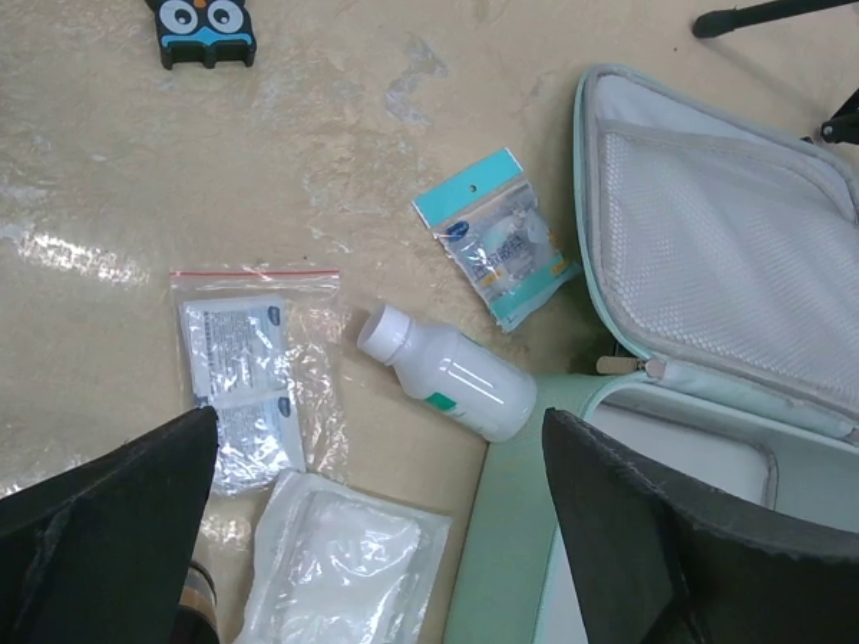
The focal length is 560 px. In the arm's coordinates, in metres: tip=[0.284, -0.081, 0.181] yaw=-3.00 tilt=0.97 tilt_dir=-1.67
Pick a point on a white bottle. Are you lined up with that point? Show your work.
White bottle: at (446, 372)
Going straight down, the gripper lands at: (288, 396)
Error right in the picture ≈ 0.077 m
Error up in the picture ≈ 0.013 m
Picture right, in the arm's axes = (cos(yaw), sin(yaw)) = (cos(-3.00), sin(-3.00)) = (-0.990, -0.141)
Picture up, in the arm's axes = (-sin(yaw), cos(yaw)) = (0.141, -0.990)
Move = error right · picture right + error up · picture up = 0.077 · (-0.990, -0.141) + 0.013 · (0.141, -0.990) = (-0.074, -0.024) m
New position = tip + move = (0.284, -0.081) + (-0.074, -0.024) = (0.210, -0.105) m
Length of the move = √((-0.074)² + (-0.024)²) = 0.078 m
Lined up (within 0.02 m)? 0.078 ≥ 0.02, so no
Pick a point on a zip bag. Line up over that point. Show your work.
Zip bag: at (250, 386)
Going straight down, the gripper lands at: (288, 396)
Error right in the picture ≈ -0.020 m
Error up in the picture ≈ 0.005 m
Picture right, in the arm's axes = (cos(yaw), sin(yaw)) = (cos(-3.00), sin(-3.00)) = (-0.990, -0.141)
Picture up, in the arm's axes = (-sin(yaw), cos(yaw)) = (0.141, -0.990)
Move = error right · picture right + error up · picture up = -0.020 · (-0.990, -0.141) + 0.005 · (0.141, -0.990) = (0.021, -0.002) m
New position = tip + move = (0.284, -0.081) + (0.021, -0.002) = (0.305, -0.083) m
Length of the move = √(0.021² + (-0.002)²) = 0.021 m
Lined up before the move (within 0.02 m)? 0.021 ≥ 0.02, so no
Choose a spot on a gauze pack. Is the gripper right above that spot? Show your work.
Gauze pack: at (343, 565)
Going straight down, the gripper lands at: (288, 396)
Error right in the picture ≈ 0.031 m
Error up in the picture ≈ -0.090 m
Picture right, in the arm's axes = (cos(yaw), sin(yaw)) = (cos(-3.00), sin(-3.00)) = (-0.990, -0.141)
Picture up, in the arm's axes = (-sin(yaw), cos(yaw)) = (0.141, -0.990)
Move = error right · picture right + error up · picture up = 0.031 · (-0.990, -0.141) + (-0.090) · (0.141, -0.990) = (-0.043, 0.085) m
New position = tip + move = (0.284, -0.081) + (-0.043, 0.085) = (0.241, 0.004) m
Length of the move = √((-0.043)² + 0.085²) = 0.095 m
Lined up (within 0.02 m)? 0.095 ≥ 0.02, so no
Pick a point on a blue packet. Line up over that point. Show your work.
Blue packet: at (498, 256)
Going straight down, the gripper lands at: (288, 396)
Error right in the picture ≈ 0.124 m
Error up in the picture ≈ 0.084 m
Picture right, in the arm's axes = (cos(yaw), sin(yaw)) = (cos(-3.00), sin(-3.00)) = (-0.990, -0.141)
Picture up, in the arm's axes = (-sin(yaw), cos(yaw)) = (0.141, -0.990)
Move = error right · picture right + error up · picture up = 0.124 · (-0.990, -0.141) + 0.084 · (0.141, -0.990) = (-0.111, -0.101) m
New position = tip + move = (0.284, -0.081) + (-0.111, -0.101) = (0.173, -0.182) m
Length of the move = √((-0.111)² + (-0.101)²) = 0.150 m
Lined up before the move (within 0.02 m)? 0.150 ≥ 0.02, so no
